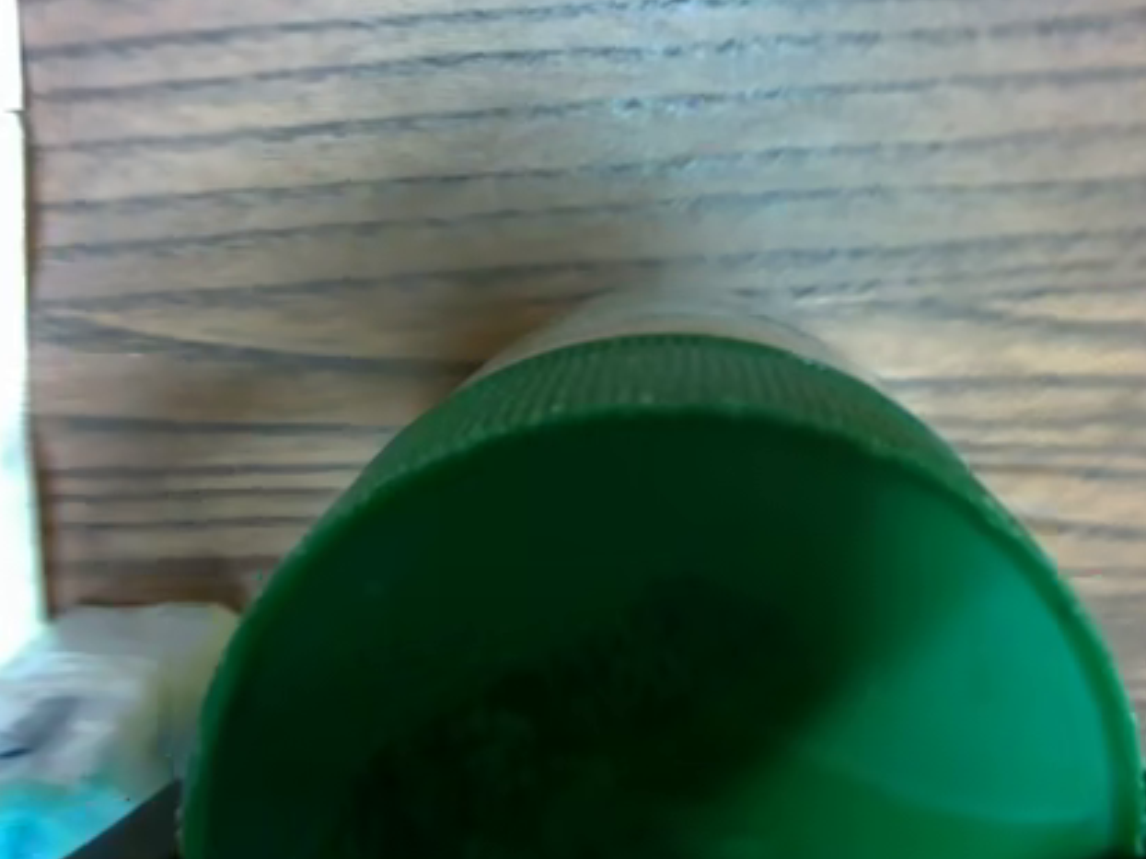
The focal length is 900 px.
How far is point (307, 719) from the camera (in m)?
0.062
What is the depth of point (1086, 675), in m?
0.065
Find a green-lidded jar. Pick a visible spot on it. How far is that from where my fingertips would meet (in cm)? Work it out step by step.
Where the fingertips would meet: pixel (694, 740), depth ~ 9.5 cm
Green-lidded jar: pixel (669, 661), depth ~ 6.3 cm
Ahead = object depth - fingertip depth = 6.3 - 9.5 = -3.2 cm
Right of the fingertips ~ -0.2 cm
Down from the fingertips ~ -1.7 cm
Total distance = sqrt(ahead**2 + right**2 + down**2) = sqrt((-3.2)**2 + (-0.2)**2 + (-1.7)**2) = 3.6 cm
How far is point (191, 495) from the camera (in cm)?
13.5
